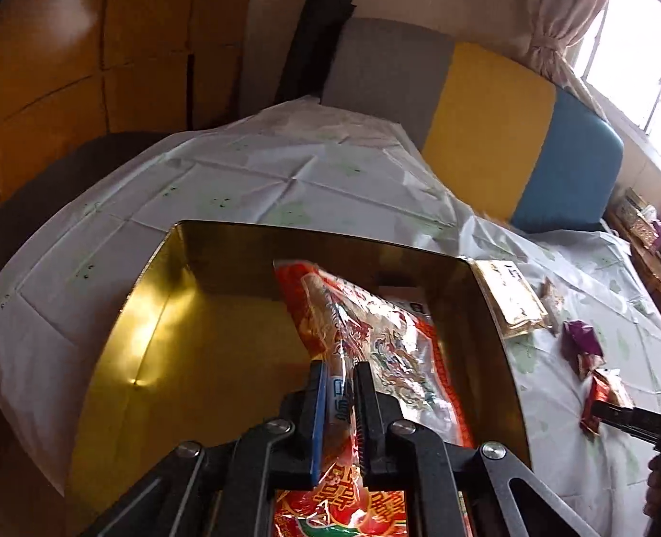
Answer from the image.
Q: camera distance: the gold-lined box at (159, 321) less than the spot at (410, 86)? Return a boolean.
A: True
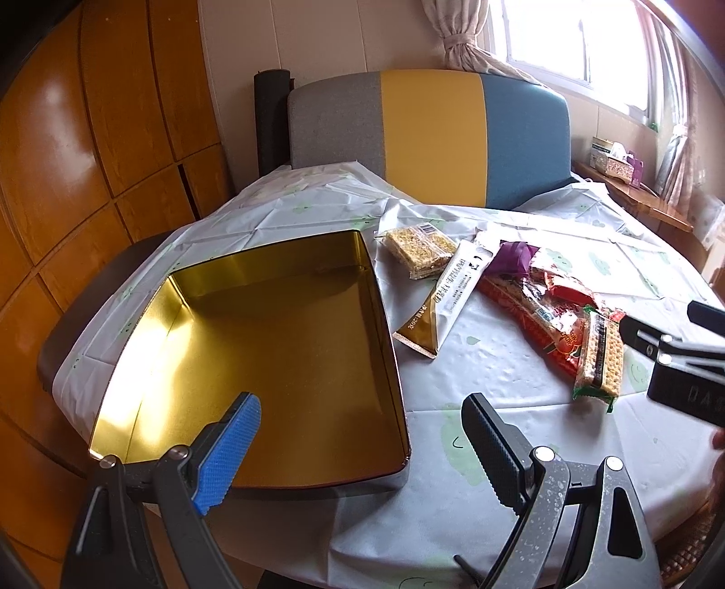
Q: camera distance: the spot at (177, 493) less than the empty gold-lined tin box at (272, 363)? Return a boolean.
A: True
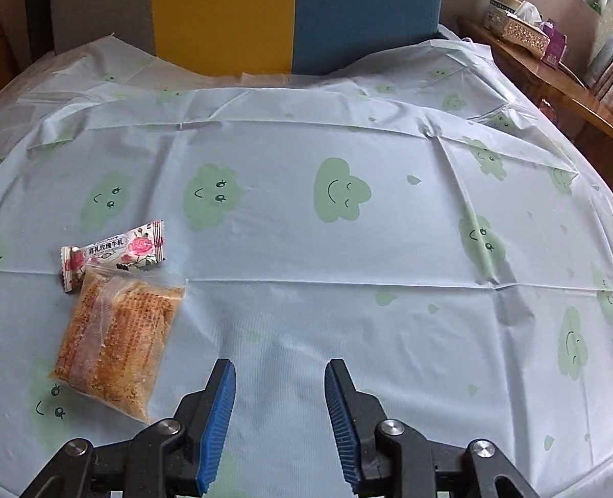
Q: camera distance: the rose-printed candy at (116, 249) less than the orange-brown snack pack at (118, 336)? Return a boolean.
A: False
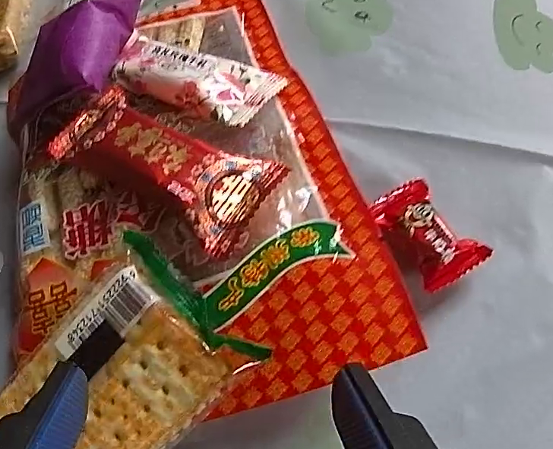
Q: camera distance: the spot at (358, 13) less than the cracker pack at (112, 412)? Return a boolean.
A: False
